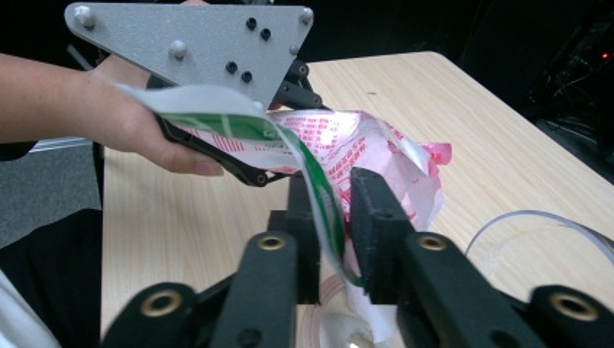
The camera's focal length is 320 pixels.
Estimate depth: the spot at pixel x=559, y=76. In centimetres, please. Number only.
155.8
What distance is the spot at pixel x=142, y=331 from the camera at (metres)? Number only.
0.051
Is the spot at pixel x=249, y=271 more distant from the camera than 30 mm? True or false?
true
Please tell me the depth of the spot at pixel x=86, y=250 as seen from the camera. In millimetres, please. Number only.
362
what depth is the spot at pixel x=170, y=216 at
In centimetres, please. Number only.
31.2
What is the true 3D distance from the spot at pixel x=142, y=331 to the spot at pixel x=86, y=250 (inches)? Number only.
15.4
